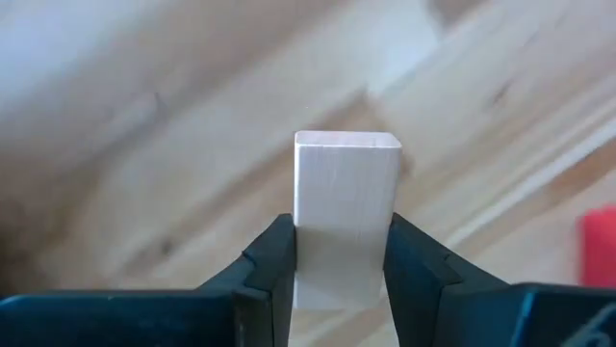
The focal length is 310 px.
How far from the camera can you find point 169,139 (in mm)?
128

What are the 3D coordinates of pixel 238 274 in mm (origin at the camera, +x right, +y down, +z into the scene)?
(-15, 20, 65)

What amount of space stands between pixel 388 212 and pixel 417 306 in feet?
0.090

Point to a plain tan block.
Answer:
(344, 212)

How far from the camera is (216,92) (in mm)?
126

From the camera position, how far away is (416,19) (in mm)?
130

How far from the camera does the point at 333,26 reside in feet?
0.414

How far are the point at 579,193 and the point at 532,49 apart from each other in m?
0.079

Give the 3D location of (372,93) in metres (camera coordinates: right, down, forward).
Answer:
(0.027, -0.036, 0.134)

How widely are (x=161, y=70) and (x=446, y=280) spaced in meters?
0.122

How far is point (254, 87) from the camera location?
128 millimetres

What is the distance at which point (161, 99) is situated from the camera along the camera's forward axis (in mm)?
124

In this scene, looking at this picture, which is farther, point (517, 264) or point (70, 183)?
point (517, 264)

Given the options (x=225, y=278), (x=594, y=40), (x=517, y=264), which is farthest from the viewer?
(x=517, y=264)

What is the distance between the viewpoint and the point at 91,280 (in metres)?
0.138

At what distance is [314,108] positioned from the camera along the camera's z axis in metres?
0.133

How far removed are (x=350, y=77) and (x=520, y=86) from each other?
0.080 metres

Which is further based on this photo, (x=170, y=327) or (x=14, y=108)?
(x=14, y=108)
